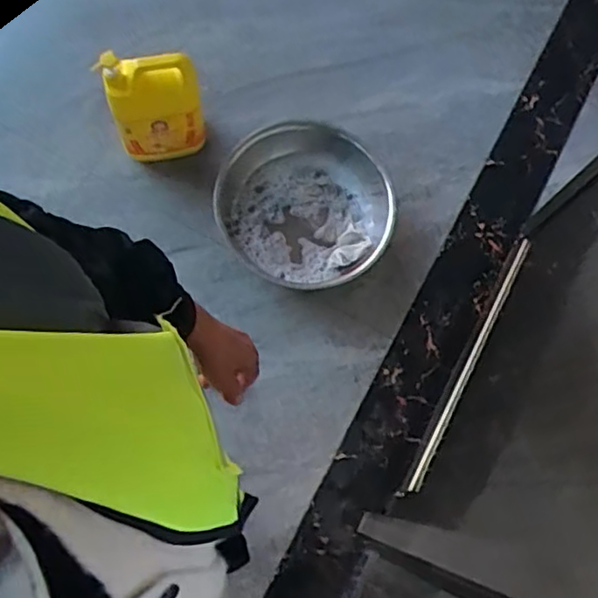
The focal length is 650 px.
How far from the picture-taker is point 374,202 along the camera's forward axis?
62.04 inches

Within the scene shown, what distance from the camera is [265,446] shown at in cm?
143.3

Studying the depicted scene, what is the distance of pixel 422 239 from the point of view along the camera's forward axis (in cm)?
158.3

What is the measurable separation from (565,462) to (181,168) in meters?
1.337

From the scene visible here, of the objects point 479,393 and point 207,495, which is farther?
point 479,393

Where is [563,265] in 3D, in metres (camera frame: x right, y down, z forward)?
(0.600, -0.076, 1.468)

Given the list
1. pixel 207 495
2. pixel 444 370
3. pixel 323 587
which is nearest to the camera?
pixel 207 495

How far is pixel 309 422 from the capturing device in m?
1.439

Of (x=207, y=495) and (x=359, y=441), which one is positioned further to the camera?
(x=359, y=441)

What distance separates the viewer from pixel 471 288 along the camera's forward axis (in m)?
1.549

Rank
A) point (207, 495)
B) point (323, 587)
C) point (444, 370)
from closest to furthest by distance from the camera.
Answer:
point (207, 495) → point (323, 587) → point (444, 370)

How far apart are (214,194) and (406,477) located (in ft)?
2.469

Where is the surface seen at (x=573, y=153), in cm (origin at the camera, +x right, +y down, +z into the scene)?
(71.4, -37.9, 168.4)

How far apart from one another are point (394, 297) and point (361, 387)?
23.4 cm

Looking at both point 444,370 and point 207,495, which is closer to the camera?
point 207,495

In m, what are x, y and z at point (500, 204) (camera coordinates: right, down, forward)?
(0.524, -0.247, 1.680)

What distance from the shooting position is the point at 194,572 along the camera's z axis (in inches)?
13.07

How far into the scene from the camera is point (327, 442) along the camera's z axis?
4.676 ft

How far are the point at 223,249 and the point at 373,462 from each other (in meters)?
0.601

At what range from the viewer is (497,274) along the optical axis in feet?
5.058

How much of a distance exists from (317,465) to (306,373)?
0.664ft

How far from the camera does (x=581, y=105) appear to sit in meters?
1.724

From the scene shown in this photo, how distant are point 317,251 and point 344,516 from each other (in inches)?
23.74
